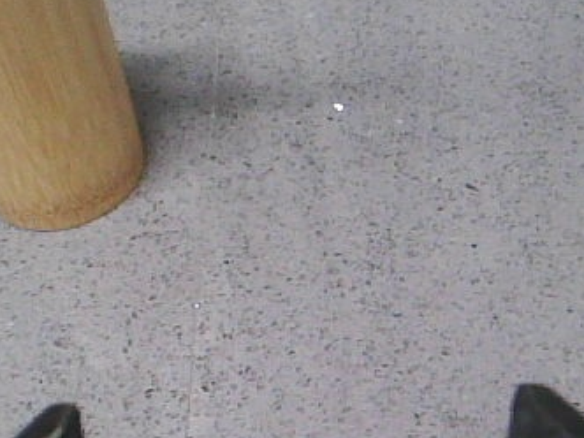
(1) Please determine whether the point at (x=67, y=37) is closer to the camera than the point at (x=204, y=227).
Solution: yep
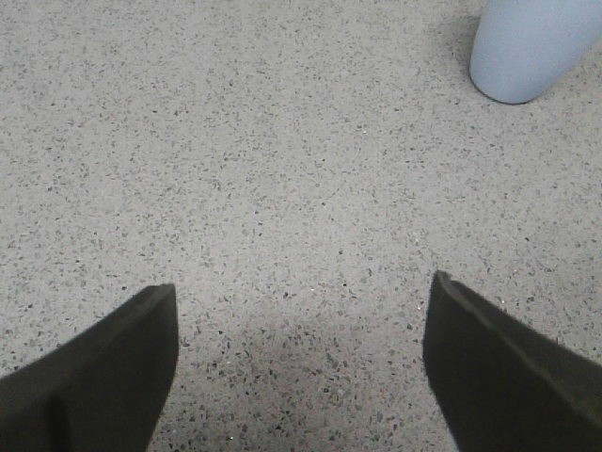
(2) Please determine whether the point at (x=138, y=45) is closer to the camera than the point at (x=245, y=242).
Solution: nope
